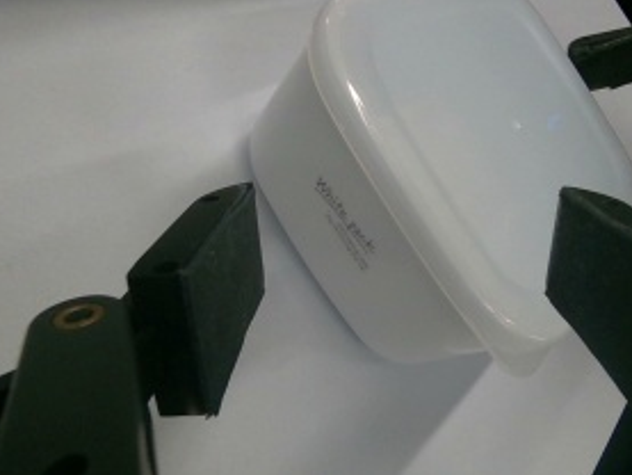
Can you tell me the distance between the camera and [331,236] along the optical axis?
0.150 m

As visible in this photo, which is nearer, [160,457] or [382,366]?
[160,457]

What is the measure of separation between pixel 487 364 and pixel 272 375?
9.5 cm

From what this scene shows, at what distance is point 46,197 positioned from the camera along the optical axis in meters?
0.140

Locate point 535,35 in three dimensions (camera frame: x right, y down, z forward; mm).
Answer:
(84, -77, 180)

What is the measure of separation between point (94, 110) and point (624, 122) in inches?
14.54

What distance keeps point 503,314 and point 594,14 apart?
411mm

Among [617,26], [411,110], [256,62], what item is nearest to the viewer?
[411,110]

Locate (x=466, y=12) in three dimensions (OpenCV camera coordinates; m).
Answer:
(0.050, -0.075, 0.160)

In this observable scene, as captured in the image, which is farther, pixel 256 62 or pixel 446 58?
pixel 256 62

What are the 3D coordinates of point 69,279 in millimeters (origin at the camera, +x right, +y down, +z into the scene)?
(-63, 11, 136)

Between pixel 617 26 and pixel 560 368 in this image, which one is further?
pixel 617 26

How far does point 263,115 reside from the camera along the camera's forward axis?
160 mm

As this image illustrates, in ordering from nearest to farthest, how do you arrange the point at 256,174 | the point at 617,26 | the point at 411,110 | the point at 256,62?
the point at 411,110 < the point at 256,174 < the point at 256,62 < the point at 617,26

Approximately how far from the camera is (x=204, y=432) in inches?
5.41

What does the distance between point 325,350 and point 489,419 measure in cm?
7.7

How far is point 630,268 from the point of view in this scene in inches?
2.90

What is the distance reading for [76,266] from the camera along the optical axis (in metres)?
0.138

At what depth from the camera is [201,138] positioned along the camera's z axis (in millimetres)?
170

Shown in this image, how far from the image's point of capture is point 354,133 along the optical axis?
12.0 centimetres

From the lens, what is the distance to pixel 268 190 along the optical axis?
0.546 feet

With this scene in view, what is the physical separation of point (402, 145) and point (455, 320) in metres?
0.048

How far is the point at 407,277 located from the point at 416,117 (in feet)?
0.141
